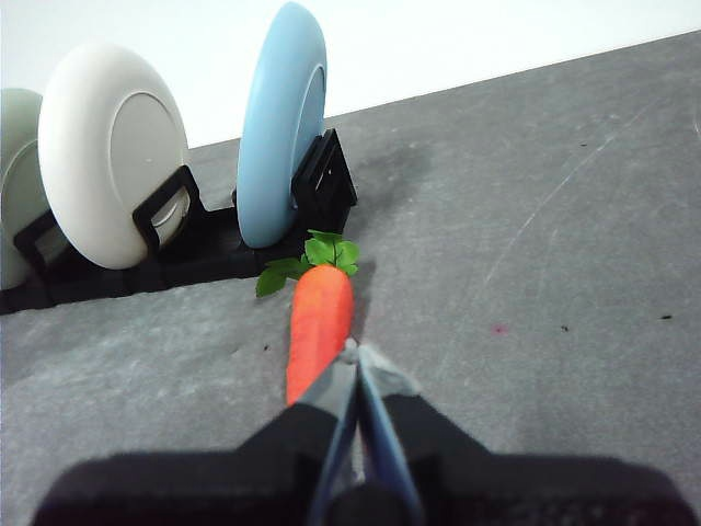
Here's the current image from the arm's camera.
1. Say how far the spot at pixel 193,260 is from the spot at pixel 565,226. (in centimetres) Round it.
31
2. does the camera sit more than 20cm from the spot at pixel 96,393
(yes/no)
Yes
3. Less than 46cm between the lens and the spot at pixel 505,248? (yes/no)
Yes
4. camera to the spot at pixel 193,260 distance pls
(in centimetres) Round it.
44
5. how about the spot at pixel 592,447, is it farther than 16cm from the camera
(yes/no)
Yes
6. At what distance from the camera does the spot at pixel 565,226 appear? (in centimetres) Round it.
37
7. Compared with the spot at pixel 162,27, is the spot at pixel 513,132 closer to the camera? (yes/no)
Yes
